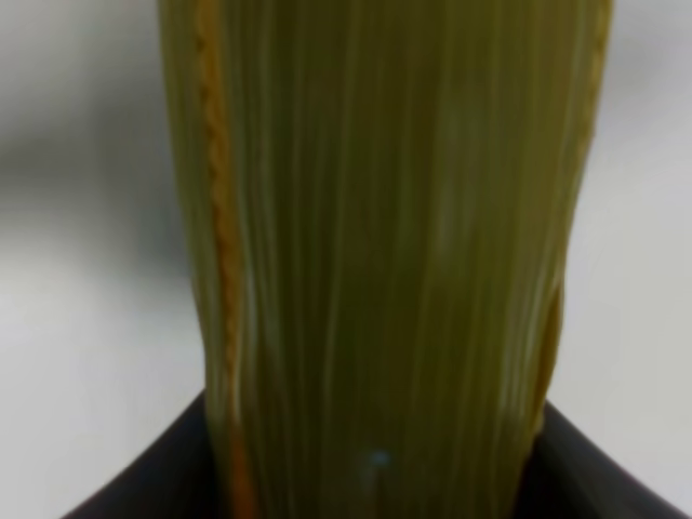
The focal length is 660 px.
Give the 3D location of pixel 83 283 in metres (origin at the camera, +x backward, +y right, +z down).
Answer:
(-0.143, -0.057, 0.005)

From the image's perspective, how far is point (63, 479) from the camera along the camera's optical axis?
15.8 cm

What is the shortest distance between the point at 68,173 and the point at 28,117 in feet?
0.043

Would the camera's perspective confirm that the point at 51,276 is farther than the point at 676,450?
No

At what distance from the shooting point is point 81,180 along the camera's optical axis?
0.137 meters

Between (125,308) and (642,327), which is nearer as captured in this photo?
(125,308)

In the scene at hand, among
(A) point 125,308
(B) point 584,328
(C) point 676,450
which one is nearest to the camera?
(A) point 125,308

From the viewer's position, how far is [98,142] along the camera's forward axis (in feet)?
0.444

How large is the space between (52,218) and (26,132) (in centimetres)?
1.8

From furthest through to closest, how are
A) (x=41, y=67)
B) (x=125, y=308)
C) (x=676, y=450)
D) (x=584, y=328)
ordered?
(x=676, y=450), (x=584, y=328), (x=125, y=308), (x=41, y=67)

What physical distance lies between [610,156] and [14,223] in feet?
0.476

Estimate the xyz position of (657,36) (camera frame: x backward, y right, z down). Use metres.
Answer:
(-0.167, 0.078, -0.056)

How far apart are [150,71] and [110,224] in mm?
33

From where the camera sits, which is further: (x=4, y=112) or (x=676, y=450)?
(x=676, y=450)

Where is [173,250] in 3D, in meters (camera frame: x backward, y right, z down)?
(-0.149, -0.039, -0.002)

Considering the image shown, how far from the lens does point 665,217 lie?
19.1 cm

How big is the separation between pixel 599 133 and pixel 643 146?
0.016m

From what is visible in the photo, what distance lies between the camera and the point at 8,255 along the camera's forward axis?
0.452ft

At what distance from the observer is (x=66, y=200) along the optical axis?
0.137 metres

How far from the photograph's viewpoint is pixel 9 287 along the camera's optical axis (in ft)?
0.458

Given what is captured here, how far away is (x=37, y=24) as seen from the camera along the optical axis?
12.2 centimetres

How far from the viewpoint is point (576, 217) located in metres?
0.180
